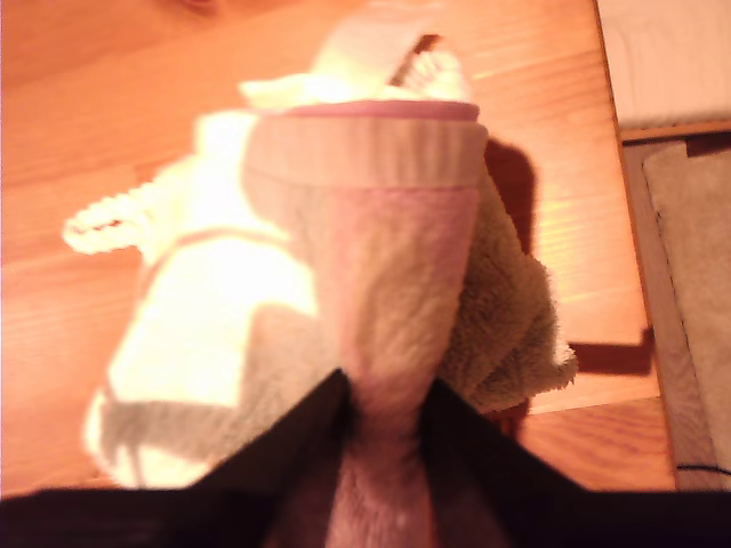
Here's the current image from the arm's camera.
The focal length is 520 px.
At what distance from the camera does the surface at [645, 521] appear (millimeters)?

Around 54 mm.

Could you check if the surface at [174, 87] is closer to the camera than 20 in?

yes

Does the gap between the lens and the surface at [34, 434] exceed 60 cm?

no

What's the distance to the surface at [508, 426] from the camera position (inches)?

The depth is 9 in.

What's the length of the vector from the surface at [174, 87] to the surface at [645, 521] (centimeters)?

About 23 cm.

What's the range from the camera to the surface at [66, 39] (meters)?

The surface at [66, 39] sits about 0.23 m away.

